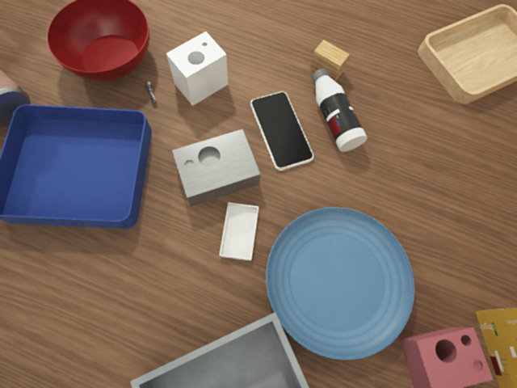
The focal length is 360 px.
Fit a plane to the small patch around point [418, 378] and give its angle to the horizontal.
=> about 90°
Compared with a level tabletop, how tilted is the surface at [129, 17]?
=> about 62°
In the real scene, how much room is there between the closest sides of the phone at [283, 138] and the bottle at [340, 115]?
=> about 4.2 cm
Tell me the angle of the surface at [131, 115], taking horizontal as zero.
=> about 89°
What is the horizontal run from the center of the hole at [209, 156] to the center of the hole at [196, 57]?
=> about 15.7 cm
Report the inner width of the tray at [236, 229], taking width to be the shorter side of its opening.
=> about 4.5 cm
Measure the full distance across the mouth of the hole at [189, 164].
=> about 1.4 cm
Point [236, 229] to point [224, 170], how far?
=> about 9.3 cm
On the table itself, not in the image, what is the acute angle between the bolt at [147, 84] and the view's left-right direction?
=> about 67°
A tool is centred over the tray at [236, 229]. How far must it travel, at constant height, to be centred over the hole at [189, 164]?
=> about 12.2 cm
